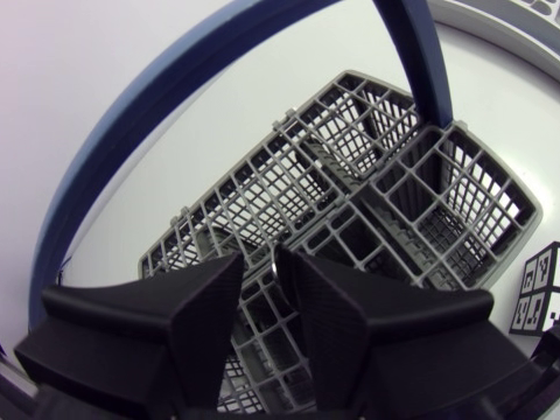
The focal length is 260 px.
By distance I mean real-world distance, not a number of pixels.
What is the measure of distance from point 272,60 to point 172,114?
0.250m

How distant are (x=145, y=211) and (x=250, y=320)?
397mm

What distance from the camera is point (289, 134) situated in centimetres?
16.4

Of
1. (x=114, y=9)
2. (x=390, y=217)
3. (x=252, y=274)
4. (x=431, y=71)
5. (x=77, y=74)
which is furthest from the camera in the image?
(x=77, y=74)

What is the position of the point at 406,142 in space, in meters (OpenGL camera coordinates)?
(0.062, 0.031, -0.115)

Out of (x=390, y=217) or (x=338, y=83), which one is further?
(x=338, y=83)

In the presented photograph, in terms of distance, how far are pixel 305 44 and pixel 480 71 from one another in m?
0.299

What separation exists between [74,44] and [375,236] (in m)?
0.565

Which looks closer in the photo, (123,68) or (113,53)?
(113,53)

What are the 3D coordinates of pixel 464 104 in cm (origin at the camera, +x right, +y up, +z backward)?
(20.2, 10.9, -21.8)

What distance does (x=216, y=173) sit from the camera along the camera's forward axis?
1.228 feet

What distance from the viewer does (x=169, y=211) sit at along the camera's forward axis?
1.304ft

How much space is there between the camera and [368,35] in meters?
0.333

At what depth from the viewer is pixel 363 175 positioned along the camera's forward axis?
121 millimetres

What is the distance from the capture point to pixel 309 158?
14.3 cm

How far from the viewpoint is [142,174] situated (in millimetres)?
506

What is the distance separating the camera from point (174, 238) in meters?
0.181

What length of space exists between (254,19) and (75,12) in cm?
52.8

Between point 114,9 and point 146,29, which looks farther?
point 146,29

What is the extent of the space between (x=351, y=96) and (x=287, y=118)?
0.044 metres

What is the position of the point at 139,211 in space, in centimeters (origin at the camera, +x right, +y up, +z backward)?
(-26.6, -0.7, -45.3)

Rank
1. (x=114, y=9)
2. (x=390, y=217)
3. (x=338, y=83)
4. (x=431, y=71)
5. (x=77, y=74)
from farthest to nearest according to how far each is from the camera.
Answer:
(x=77, y=74) > (x=114, y=9) > (x=338, y=83) > (x=390, y=217) > (x=431, y=71)

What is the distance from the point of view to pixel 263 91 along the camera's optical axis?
40.1cm
